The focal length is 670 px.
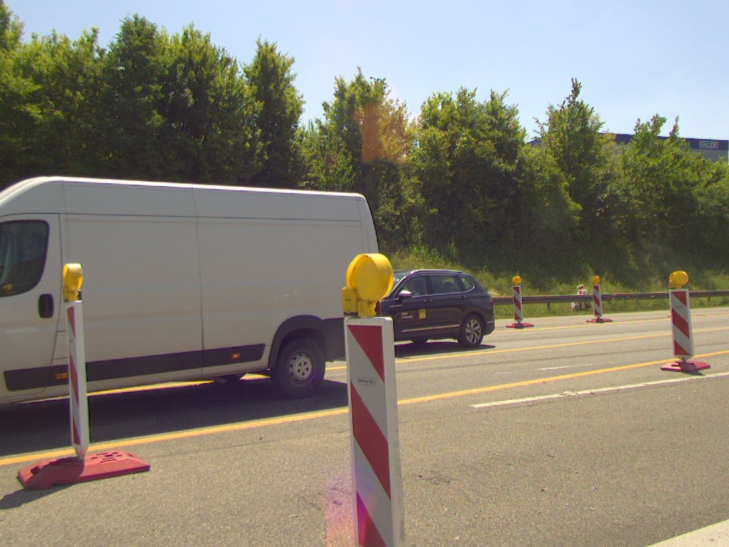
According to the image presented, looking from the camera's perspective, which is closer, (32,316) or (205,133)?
(32,316)

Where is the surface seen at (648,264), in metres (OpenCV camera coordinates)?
(16.86, -0.53, 40.93)

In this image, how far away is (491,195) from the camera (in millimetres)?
36733

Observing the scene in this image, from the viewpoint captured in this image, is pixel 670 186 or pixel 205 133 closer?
pixel 205 133

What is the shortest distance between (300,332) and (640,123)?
42.8m

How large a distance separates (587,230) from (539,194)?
509 cm

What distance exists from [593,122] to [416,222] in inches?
636

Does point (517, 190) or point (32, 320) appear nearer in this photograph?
point (32, 320)

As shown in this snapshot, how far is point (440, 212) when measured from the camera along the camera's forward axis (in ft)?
121

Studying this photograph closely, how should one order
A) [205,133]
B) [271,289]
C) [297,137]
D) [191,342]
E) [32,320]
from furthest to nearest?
[297,137] → [205,133] → [271,289] → [191,342] → [32,320]

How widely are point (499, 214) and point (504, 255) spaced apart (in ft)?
7.17

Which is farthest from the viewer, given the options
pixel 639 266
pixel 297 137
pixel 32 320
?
pixel 639 266

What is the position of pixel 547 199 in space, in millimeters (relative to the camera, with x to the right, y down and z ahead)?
(10412, -4112, 38951)

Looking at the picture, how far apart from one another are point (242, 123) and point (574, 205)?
1957cm

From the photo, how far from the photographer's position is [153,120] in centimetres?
2507

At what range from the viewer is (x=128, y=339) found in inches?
264

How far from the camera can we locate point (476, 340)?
14428 mm

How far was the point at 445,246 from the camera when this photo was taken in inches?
1350

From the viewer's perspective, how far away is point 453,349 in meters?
13.7

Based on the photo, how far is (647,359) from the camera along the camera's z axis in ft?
39.1

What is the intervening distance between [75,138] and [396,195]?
53.3 ft

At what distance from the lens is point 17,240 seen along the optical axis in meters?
6.11

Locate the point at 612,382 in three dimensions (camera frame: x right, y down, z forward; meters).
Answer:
(3.35, 1.43, 9.35)
